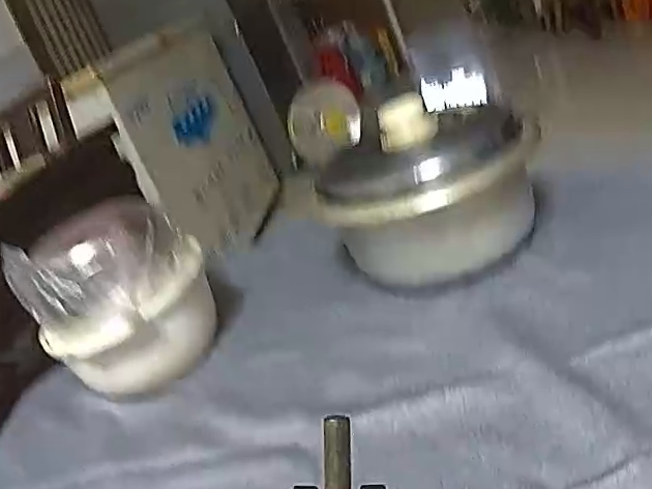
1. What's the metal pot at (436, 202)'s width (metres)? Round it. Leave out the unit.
0.19
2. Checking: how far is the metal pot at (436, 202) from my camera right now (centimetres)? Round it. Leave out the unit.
47
